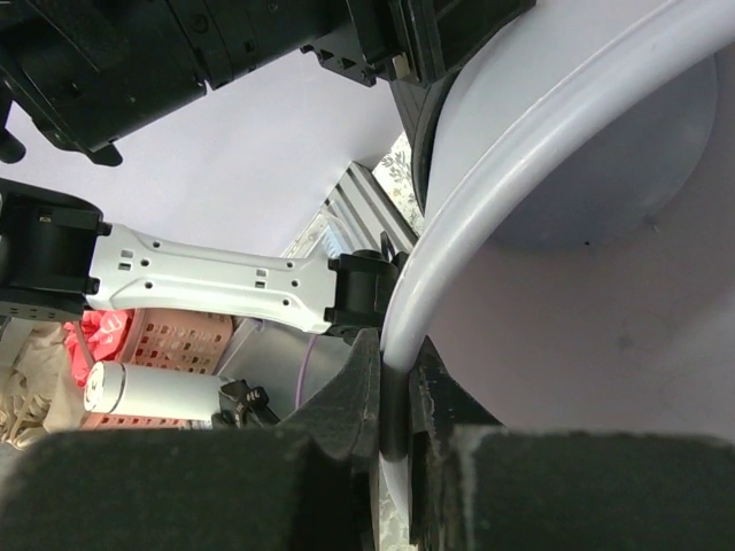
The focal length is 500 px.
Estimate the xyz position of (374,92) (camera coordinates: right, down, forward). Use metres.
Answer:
(0.012, -0.258, 0.702)

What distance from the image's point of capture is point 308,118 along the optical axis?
693 mm

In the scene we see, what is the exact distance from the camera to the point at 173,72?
0.176 metres

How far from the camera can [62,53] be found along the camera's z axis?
0.517 ft

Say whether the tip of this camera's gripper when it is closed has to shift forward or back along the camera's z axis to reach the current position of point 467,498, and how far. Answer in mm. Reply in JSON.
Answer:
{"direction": "back", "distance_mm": 117}

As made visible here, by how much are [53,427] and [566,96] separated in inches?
33.59

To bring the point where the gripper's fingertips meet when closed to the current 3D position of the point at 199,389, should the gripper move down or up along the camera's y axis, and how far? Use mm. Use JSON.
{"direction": "down", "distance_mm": 155}

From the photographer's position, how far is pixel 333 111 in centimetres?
70.0

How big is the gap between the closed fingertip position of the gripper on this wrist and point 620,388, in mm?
127

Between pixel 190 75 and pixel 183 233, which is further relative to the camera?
pixel 183 233

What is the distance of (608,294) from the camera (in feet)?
0.720

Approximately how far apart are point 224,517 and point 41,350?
2.880 ft

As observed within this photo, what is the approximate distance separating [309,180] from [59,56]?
1.994 feet

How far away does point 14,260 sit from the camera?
14.33 inches

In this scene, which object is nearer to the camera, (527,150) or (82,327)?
(527,150)

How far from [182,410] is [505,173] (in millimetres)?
768

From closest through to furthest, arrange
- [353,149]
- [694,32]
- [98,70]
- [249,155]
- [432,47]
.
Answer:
[694,32] < [98,70] < [432,47] < [249,155] < [353,149]

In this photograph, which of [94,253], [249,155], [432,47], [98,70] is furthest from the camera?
[249,155]

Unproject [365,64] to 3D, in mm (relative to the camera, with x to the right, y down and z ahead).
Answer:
(0, -86, 202)

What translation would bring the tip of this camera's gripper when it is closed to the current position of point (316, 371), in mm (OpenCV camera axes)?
(-78, 112, 542)

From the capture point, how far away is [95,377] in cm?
70.2

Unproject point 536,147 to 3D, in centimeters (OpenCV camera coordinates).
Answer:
(2.9, -2.2, 8.2)

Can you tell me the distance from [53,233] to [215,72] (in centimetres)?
26.8

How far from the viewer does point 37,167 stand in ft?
1.973

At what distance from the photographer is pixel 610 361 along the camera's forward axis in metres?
0.216

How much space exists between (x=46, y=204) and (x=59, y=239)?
27 millimetres

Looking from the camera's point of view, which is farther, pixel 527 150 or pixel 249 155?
pixel 249 155
